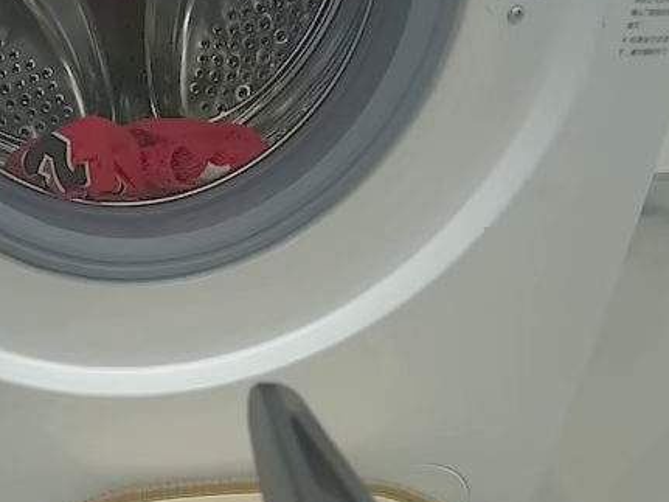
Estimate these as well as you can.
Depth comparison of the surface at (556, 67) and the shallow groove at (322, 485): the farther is the surface at (556, 67).
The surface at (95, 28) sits 65.9 cm from the camera.
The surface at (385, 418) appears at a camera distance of 51.7 cm.
